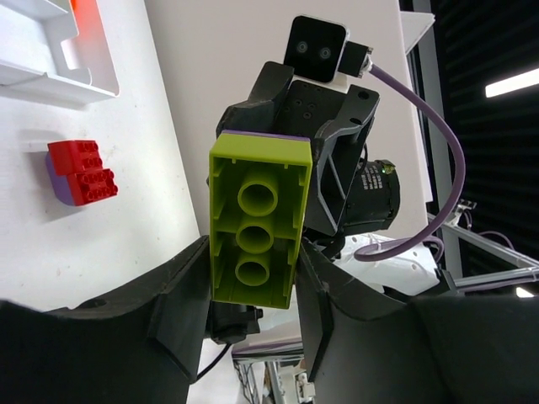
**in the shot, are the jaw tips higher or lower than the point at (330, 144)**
lower

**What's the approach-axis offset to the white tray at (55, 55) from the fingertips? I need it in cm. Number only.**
27.3

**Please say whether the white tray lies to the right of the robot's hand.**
no

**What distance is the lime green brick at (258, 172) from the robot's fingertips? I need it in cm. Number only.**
4.4

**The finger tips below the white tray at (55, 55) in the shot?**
yes

